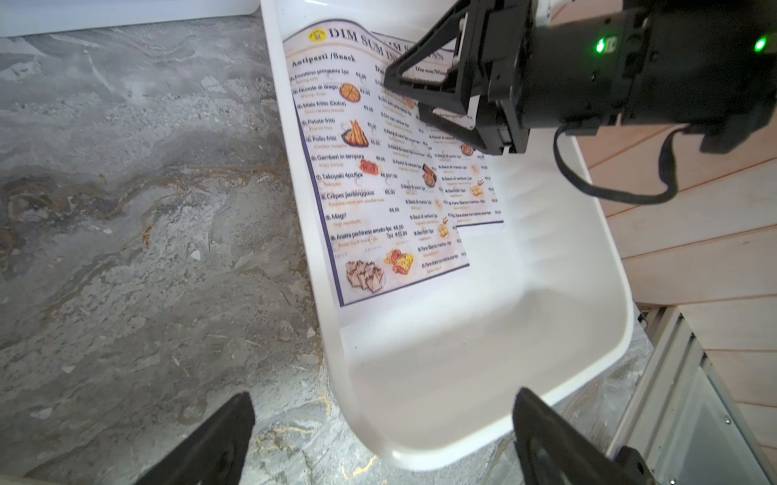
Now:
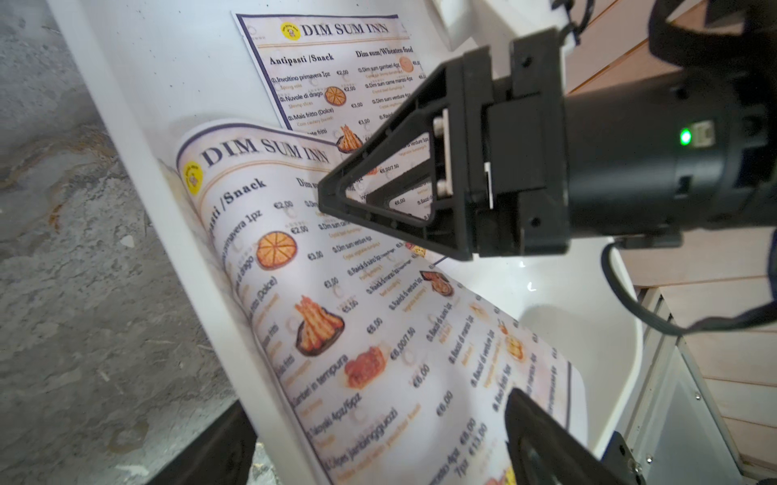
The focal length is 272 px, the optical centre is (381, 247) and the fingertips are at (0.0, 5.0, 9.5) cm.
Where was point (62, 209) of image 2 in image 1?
[151, 230]
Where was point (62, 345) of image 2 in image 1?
[148, 335]
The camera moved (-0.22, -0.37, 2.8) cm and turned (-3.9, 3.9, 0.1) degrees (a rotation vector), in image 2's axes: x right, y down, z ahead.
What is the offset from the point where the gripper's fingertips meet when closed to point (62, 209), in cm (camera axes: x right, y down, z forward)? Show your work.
Same point in image 1: (151, 230)
Lens distortion: small
With the camera's turn undone = (151, 230) rotated by (3.9, -3.9, -0.1) degrees = (115, 210)
Parallax in x = 115 - 62 = 53 px
Pixels from centre = 115 - 381 = -266 px
Depth = (focal length · move right - pixels from centre · move ahead) / parallax = (272 · (-0.22) - (-266) · 2.8) / 53 = (-59.84 - (-744.8)) / 53 = 684.96 / 53 = 12.9 cm
Right of the camera = (x - centre x) · depth / focal length = (62 - 381) · 12.9 / 272 = -15.1 cm
Down from the camera = (y - centre y) · depth / focal length = (209 - 247) · 12.9 / 272 = -1.8 cm
Offset = (right, down, depth) - fingertips = (-15.1, -1.8, 12.9) - (0.0, 5.0, 9.5) = (-15.1, -6.8, 3.4) cm
Would closing now pinch that exact spot? no
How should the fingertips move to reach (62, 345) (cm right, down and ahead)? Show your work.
Same point in image 1: (148, 335)
Lens distortion: small
With the camera's turn undone = (148, 335) rotated by (3.9, -3.9, -0.1) degrees = (119, 320)
Parallax in x = 119 - 62 = 57 px
Pixels from centre = 119 - 381 = -262 px
Depth = (focal length · move right - pixels from centre · move ahead) / parallax = (272 · (-0.22) - (-262) · 2.8) / 57 = (-59.84 - (-733.6)) / 57 = 673.76 / 57 = 11.8 cm
Right of the camera ≈ -13.9 cm
Down from the camera ≈ 4.0 cm
Offset = (right, down, depth) - fingertips = (-13.9, 4.0, 11.8) - (0.0, 5.0, 9.5) = (-13.9, -1.0, 2.3) cm
Would closing now pinch that exact spot? no
